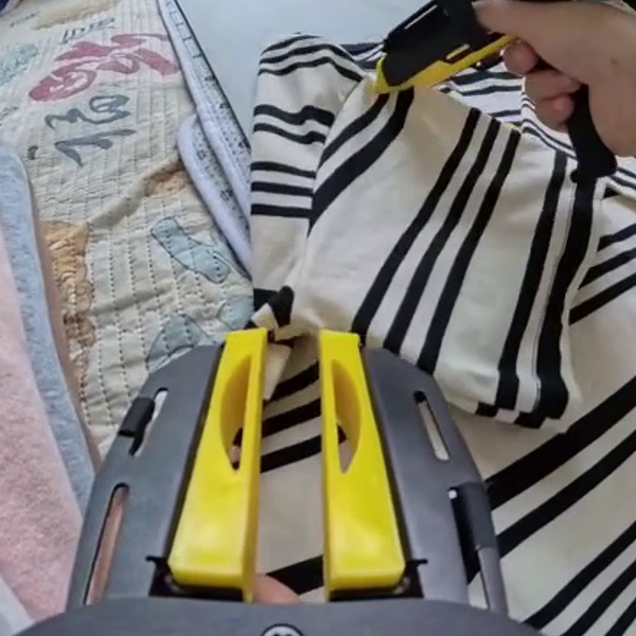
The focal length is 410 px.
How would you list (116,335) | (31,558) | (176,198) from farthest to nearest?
(176,198) > (116,335) > (31,558)

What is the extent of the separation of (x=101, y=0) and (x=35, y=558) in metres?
1.002

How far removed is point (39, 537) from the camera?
0.104 m

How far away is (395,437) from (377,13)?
2.074ft

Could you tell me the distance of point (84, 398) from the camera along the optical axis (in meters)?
0.227

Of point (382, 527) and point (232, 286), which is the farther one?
point (232, 286)

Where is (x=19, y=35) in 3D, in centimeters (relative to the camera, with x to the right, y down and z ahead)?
(-58.7, -57.6, 55.1)

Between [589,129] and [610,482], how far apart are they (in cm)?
19.6

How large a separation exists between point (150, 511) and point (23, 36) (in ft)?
3.026

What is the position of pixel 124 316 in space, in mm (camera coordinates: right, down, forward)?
(-132, -1, 258)

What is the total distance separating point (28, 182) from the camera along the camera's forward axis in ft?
0.847

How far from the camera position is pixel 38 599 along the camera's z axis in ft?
0.297

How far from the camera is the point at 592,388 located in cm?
21.4

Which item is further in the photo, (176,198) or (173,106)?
(173,106)

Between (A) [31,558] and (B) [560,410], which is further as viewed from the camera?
(B) [560,410]

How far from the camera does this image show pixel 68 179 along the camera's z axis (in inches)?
13.13

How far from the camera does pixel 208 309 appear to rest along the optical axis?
25.8cm

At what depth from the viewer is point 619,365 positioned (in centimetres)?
22.2

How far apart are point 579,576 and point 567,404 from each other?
0.093 meters

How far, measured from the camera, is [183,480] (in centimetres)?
7.3

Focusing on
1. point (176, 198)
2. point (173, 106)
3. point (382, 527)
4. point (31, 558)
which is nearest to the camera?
point (382, 527)

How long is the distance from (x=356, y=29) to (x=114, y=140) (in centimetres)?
34.2

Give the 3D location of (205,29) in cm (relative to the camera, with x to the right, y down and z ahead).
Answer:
(-14.7, -39.4, 45.7)
